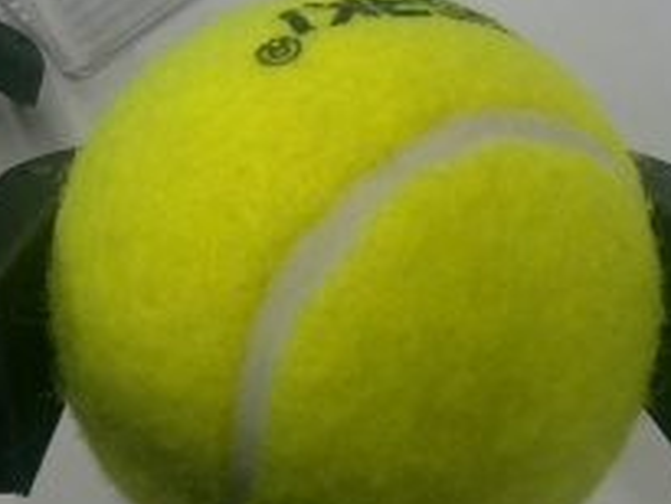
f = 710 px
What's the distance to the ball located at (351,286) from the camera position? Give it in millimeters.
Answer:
Approximately 57mm
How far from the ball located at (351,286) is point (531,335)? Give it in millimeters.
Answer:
Approximately 17mm
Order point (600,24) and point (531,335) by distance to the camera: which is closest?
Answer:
Point (531,335)
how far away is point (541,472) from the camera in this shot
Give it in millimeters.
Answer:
Approximately 67mm
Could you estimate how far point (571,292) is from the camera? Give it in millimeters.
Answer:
Approximately 65mm
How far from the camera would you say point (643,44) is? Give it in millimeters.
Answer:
Approximately 209mm
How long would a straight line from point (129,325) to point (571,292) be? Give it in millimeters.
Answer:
Approximately 39mm
